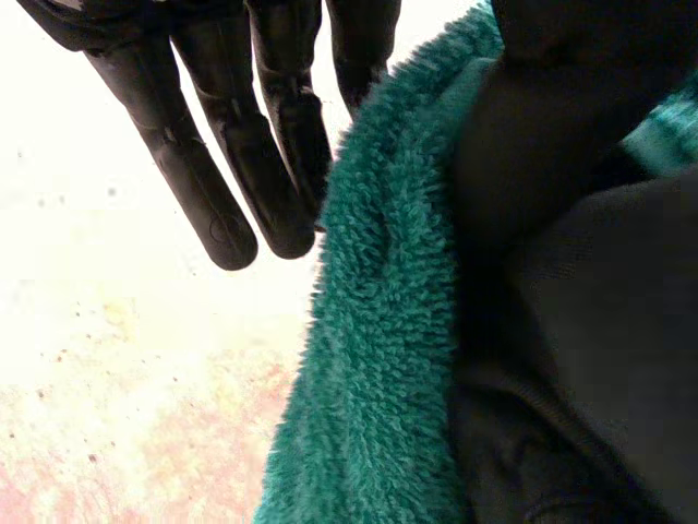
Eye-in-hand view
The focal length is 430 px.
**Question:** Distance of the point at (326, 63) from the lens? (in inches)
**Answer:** 25.9 inches

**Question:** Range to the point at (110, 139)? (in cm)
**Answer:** 57.9 centimetres

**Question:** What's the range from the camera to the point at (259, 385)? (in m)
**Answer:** 0.476 metres

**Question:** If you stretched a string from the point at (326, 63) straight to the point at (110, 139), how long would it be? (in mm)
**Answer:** 332 millimetres

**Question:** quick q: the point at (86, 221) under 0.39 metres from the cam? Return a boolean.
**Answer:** false

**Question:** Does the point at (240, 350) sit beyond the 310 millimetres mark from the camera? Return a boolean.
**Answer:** true

